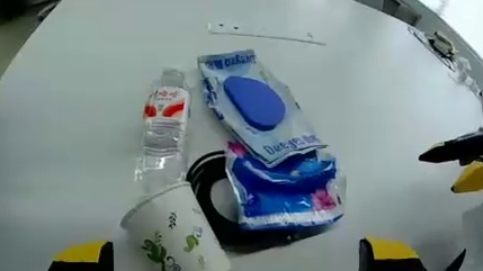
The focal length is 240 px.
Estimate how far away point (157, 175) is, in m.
0.227
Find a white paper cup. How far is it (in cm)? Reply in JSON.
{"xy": [166, 225], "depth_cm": 16.3}
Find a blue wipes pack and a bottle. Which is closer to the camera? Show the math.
Blue wipes pack: at (248, 99), depth ≈ 32.3 cm
Bottle: at (166, 119), depth ≈ 23.2 cm
Comparison: 23.2 < 32.3
Answer: bottle
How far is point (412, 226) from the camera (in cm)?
26.7
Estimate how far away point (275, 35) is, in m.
0.501
